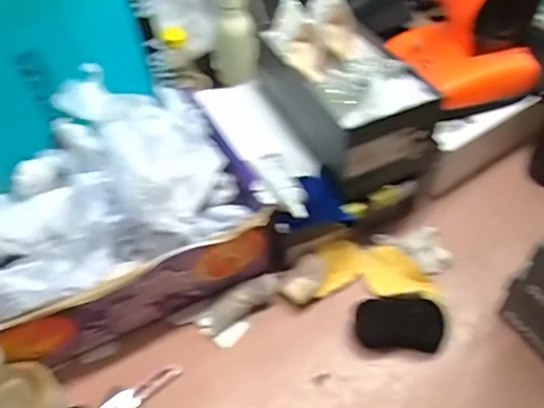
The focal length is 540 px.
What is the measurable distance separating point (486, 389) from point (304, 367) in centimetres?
22.9

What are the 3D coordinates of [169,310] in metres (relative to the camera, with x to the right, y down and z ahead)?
(-0.143, 0.149, 0.760)

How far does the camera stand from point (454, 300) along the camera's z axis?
2.510 feet

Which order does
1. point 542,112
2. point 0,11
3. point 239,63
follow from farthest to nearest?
point 239,63 → point 542,112 → point 0,11

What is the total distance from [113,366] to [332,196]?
0.375 m

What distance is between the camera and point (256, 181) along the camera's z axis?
744mm

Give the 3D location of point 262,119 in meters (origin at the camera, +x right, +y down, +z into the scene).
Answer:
(-0.016, -0.137, 0.883)

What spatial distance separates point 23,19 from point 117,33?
0.119 m

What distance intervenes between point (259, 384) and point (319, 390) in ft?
0.258

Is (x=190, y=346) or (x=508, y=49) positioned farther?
(x=508, y=49)

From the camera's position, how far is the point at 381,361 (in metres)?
0.718

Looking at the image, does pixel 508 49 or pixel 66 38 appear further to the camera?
pixel 508 49

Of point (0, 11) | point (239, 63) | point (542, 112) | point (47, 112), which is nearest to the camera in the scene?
point (0, 11)

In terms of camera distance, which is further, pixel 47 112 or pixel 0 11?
pixel 47 112

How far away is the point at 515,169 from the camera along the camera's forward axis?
0.913 meters

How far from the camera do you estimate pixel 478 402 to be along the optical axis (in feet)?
2.185

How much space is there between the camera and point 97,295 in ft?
2.145

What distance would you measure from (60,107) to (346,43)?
1.433ft

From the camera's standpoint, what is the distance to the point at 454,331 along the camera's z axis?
0.758m

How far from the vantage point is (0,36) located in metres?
0.687

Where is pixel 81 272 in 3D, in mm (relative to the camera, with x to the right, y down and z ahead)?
(-237, 85, 675)

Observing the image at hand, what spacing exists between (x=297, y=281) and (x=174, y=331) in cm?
18.5

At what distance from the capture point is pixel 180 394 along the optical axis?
0.700 m
